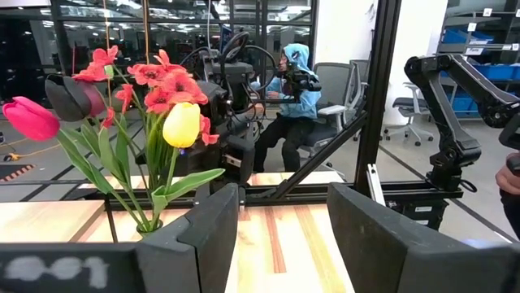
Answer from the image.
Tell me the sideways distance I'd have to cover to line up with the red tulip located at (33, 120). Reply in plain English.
With respect to the gripper tips, the lateral displacement of the red tulip located at (33, 120) is 9.2 in to the left.
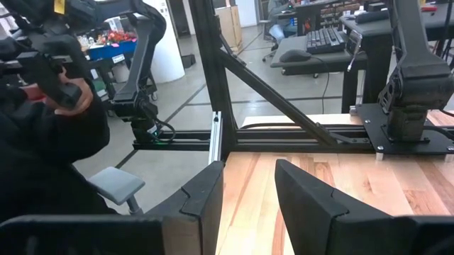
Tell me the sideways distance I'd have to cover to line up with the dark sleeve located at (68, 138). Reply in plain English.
With respect to the gripper tips, the lateral displacement of the dark sleeve located at (68, 138) is 12.2 in to the left.
